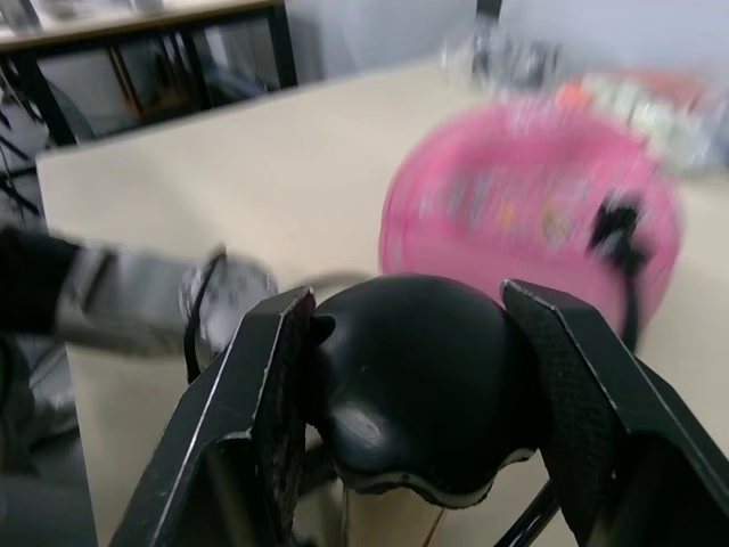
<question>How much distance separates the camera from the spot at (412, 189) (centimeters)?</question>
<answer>about 25.8 centimeters</answer>
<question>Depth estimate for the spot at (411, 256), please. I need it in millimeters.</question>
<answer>about 255 millimeters</answer>
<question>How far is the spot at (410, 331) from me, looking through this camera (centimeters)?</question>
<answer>about 7.9 centimeters</answer>
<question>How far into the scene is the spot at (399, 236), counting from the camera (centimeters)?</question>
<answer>about 26.6 centimeters</answer>
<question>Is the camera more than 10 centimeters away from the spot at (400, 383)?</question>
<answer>no</answer>
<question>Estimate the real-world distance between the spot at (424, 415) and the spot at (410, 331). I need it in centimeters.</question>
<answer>about 1.5 centimeters</answer>
